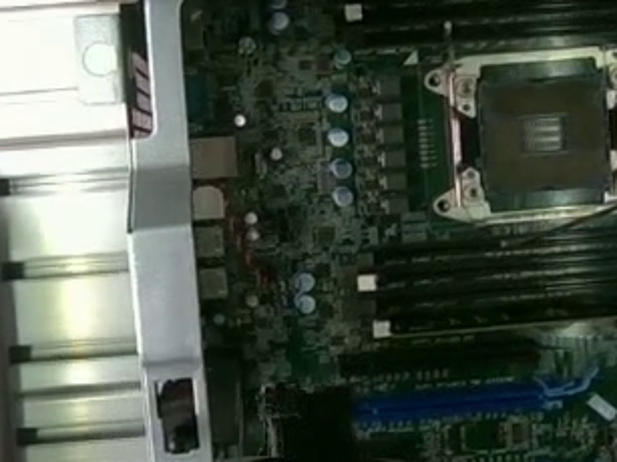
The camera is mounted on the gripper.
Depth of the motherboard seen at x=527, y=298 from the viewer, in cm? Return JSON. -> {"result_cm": 36.0}
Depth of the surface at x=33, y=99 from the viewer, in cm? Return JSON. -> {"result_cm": 35.6}
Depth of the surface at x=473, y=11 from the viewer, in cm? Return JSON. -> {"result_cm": 34.7}
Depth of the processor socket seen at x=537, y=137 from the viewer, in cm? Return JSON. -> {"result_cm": 35.4}
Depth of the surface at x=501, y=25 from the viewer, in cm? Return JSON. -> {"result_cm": 34.9}
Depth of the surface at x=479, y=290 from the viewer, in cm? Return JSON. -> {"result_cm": 35.7}
